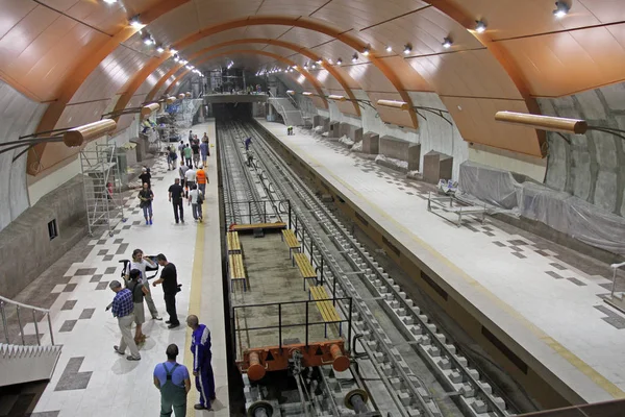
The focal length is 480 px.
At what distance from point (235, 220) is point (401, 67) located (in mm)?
8152

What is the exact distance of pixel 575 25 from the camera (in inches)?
316

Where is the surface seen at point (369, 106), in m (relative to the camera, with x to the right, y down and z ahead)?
(3.13, -5.60, 26.58)

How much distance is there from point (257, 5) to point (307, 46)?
9.59 meters

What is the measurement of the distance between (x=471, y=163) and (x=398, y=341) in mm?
8404

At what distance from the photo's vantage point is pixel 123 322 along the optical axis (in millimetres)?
6621

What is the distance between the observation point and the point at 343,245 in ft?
46.6

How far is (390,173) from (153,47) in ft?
35.2

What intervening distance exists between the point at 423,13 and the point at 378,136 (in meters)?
14.7

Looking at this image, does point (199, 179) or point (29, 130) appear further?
point (199, 179)

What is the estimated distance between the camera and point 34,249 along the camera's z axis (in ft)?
31.5

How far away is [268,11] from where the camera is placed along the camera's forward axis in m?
17.3

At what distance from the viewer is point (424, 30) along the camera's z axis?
12633mm

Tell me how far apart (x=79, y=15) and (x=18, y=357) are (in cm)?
553

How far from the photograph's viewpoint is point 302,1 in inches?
562

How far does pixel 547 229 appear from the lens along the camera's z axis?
1196 cm

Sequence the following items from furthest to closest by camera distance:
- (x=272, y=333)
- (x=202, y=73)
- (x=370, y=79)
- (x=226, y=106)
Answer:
(x=226, y=106)
(x=202, y=73)
(x=370, y=79)
(x=272, y=333)

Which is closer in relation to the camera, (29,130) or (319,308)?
(319,308)

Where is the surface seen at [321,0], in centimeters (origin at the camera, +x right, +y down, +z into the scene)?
(25, -587, 1361)

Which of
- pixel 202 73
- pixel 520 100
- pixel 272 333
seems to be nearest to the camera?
pixel 272 333

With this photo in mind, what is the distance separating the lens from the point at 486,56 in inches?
447

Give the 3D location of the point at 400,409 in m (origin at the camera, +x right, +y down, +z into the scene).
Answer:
(1.26, 2.87, 6.89)
